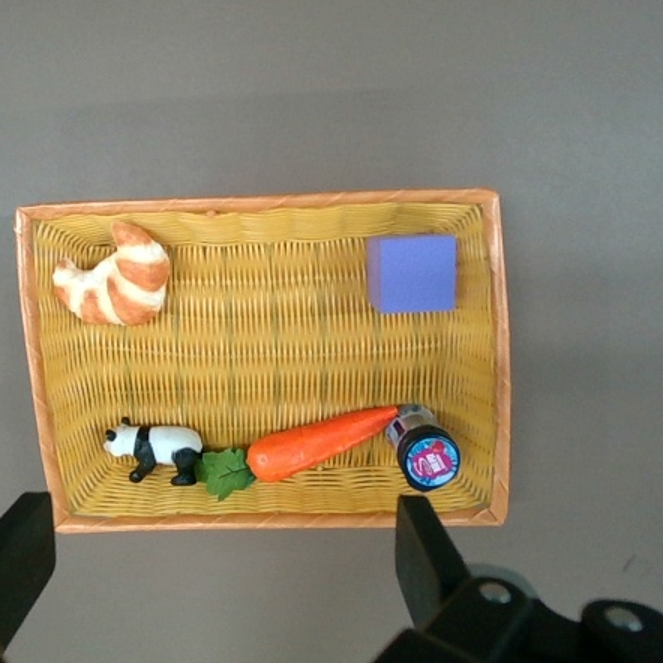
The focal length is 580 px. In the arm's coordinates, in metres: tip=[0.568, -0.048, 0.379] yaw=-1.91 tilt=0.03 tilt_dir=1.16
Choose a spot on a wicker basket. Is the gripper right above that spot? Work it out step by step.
Wicker basket: pixel (267, 339)
Where the gripper would land: (263, 341)
Error right in the image ≈ 0.004 m
Error up in the image ≈ 0.001 m
Image right, in the arm's axes = (cos(yaw), sin(yaw)) = (cos(-1.91), sin(-1.91)) = (-0.333, -0.943)
Image up, in the arm's axes = (-sin(yaw), cos(yaw)) = (0.943, -0.333)
Move = error right · image right + error up · image up = 0.004 · (-0.333, -0.943) + 0.001 · (0.943, -0.333) = (0.000, -0.004) m
New position = tip + move = (0.568, -0.048) + (0.000, -0.004) = (0.568, -0.052) m
Length of the move = √(0.000² + (-0.004)²) = 0.004 m
Lined up (within 0.02 m)? 0.004 < 0.02, so yes
